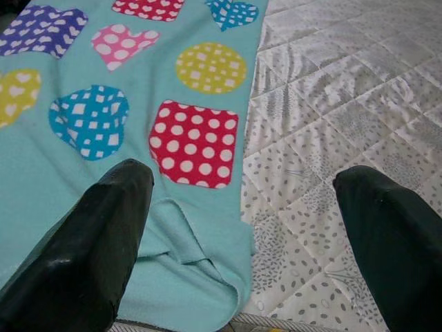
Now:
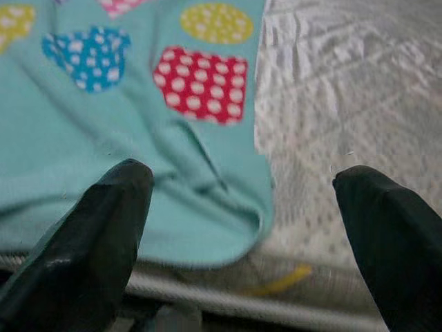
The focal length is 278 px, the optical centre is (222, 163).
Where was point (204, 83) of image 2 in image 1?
[196, 143]
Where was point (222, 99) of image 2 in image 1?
[213, 161]
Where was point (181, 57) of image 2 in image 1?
[176, 114]
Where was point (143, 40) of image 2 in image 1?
[140, 98]
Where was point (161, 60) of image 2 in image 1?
[157, 119]
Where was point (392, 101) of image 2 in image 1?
[375, 148]
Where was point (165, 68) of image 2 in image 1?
[161, 127]
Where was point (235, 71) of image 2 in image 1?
[227, 127]
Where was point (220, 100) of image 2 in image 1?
[211, 162]
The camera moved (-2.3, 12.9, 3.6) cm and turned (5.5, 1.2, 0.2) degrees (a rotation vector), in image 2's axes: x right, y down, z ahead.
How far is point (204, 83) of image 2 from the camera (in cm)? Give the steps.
Same point in image 1: (196, 143)
Lens distortion: small
Corrected for the turn = (196, 143) rotated by (-5.5, -1.2, -0.2) degrees = (190, 170)
Shift in y = 170 - 83 = 87 px
Pixels from centre = 170 - 163 = 7 px
Depth = (focal length * move down - pixels from centre * move ahead) / shift = (278 * 12.9 - 7 * 3.6) / 87 = (3586.2 - 25.2) / 87 = 3561 / 87 = 40.9 cm
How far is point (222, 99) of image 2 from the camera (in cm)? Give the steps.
Same point in image 1: (213, 161)
Lens distortion: small
Corrected for the turn = (213, 161) rotated by (-5.5, -1.2, -0.2) degrees = (207, 188)
Shift in y = 188 - 99 = 89 px
Pixels from centre = 188 - 163 = 25 px
Depth = (focal length * move down - pixels from centre * move ahead) / shift = (278 * 12.9 - 25 * 3.6) / 89 = (3586.2 - 90) / 89 = 3496.2 / 89 = 39.3 cm
